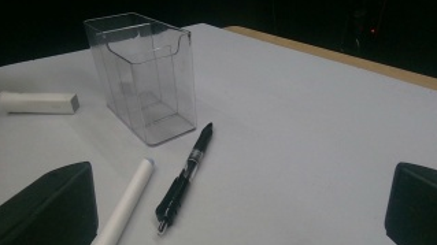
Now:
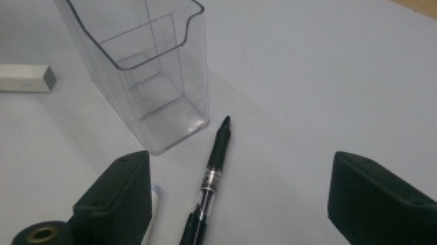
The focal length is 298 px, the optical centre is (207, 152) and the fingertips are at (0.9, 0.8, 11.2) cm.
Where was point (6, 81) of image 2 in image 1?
[42, 104]
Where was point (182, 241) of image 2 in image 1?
[168, 192]
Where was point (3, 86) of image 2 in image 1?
[39, 109]
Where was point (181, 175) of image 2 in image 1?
[172, 158]
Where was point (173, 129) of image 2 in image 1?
[167, 131]
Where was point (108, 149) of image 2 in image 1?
[115, 144]
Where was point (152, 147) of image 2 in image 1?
[151, 142]
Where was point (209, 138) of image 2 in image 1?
[196, 135]
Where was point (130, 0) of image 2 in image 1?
[142, 41]
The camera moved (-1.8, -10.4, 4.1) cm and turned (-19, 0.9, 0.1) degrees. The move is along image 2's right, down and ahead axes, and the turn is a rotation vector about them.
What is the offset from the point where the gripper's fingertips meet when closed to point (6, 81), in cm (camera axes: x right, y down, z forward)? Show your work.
In image 1: (42, 104)
Lens distortion: small
Corrected for the turn = (42, 104) rotated by (19, -0.9, -0.1) degrees = (15, -8)
Disparity in y = -8 - 81 = -89 px
Pixels from centre = -8 - 152 = -160 px
Depth = (focal length * move down - pixels from centre * move ahead) / disparity = (298 * (-10.4) - (-160) * 4.1) / (-89) = (-3099.2 - (-656)) / (-89) = -2443.2 / (-89) = 27.5 cm
Right of the camera ≈ -18.8 cm
Down from the camera ≈ -6.6 cm
From the fingertips = (right, down, depth) - fingertips = (-18.8, -6.6, 27.5) - (0.9, 0.8, 11.2) = (-19.7, -7.4, 16.3) cm
Between the fingers? no
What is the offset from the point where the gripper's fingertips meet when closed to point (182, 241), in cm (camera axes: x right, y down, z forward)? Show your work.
In image 1: (168, 192)
Lens distortion: small
Corrected for the turn = (168, 192) rotated by (19, -0.9, -0.1) degrees = (163, 92)
Disparity in y = 92 - 241 = -149 px
Pixels from centre = 92 - 152 = -60 px
Depth = (focal length * move down - pixels from centre * move ahead) / disparity = (298 * (-10.4) - (-60) * 4.1) / (-149) = (-3099.2 - (-246)) / (-149) = -2853.2 / (-149) = 19.1 cm
Right of the camera = (x - centre x) * depth / focal length = (182 - 207) * 19.1 / 298 = -1.6 cm
Down from the camera = (y - centre y) * depth / focal length = (241 - 152) * 19.1 / 298 = 5.7 cm
From the fingertips = (right, down, depth) - fingertips = (-1.6, 5.7, 19.1) - (0.9, 0.8, 11.2) = (-2.5, 4.9, 7.9) cm
Between the fingers? no
